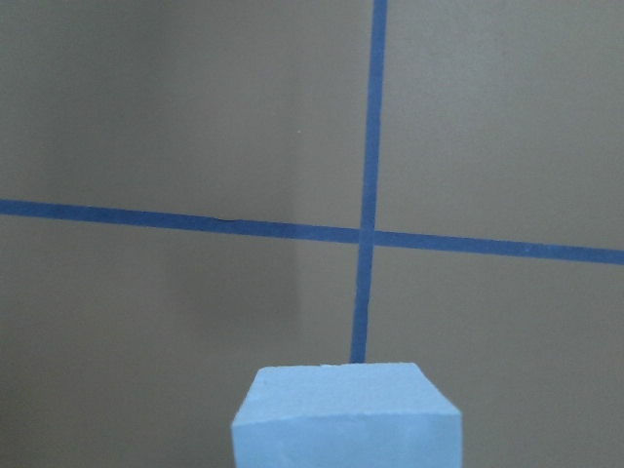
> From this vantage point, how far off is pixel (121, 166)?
Roughly 29.7 cm
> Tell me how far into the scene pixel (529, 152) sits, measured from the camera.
Roughly 30.8 cm
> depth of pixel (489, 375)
Roughly 29.3 cm
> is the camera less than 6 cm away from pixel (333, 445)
No
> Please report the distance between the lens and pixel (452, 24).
Roughly 31.4 cm
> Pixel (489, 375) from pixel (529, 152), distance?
Roughly 15.2 cm
